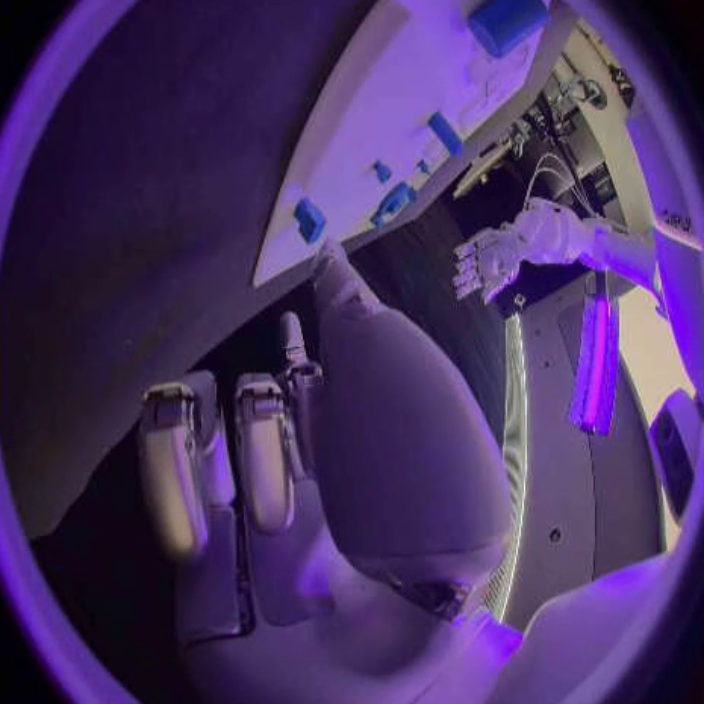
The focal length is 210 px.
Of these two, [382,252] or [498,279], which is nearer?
[498,279]

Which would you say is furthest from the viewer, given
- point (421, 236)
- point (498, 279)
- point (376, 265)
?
point (421, 236)

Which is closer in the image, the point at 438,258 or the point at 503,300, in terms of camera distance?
the point at 438,258

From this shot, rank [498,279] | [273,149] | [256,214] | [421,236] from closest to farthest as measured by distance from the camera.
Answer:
[273,149] < [256,214] < [498,279] < [421,236]

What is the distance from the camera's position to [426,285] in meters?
1.170

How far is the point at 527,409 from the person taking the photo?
4.579 ft

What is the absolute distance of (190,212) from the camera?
7.7cm

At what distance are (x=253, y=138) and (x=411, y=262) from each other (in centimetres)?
119.7

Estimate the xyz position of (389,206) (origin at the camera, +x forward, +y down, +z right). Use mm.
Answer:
(308, -194, 64)

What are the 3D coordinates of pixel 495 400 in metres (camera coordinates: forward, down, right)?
(1.407, 0.309, 1.163)

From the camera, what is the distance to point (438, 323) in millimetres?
1127

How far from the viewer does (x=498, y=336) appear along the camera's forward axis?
185.1 centimetres

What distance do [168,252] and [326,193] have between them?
0.430 ft

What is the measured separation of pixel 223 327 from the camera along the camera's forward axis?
0.231 m

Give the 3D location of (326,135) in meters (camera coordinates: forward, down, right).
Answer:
(0.099, -0.107, -0.015)

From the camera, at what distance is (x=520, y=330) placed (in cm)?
198.5

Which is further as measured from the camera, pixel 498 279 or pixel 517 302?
pixel 517 302

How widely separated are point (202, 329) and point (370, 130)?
216mm

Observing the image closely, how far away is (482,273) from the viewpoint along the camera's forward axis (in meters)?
0.374

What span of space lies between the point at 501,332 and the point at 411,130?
248.1cm

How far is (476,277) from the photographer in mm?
382

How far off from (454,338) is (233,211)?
52.01 inches

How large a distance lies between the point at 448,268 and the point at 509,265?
4.205 ft
